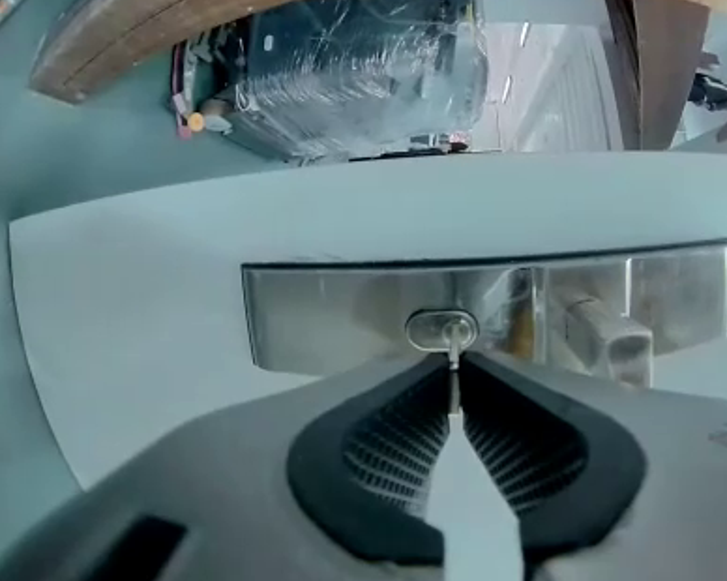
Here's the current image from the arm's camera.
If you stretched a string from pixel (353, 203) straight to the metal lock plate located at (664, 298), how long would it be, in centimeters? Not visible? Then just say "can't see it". The metal lock plate located at (664, 298) lies at a distance from pixel (353, 203) of about 17.5 centimeters.
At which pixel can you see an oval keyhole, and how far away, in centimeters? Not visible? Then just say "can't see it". (422, 328), 14.3 centimeters
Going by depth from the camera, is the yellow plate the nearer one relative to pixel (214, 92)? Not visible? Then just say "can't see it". can't see it
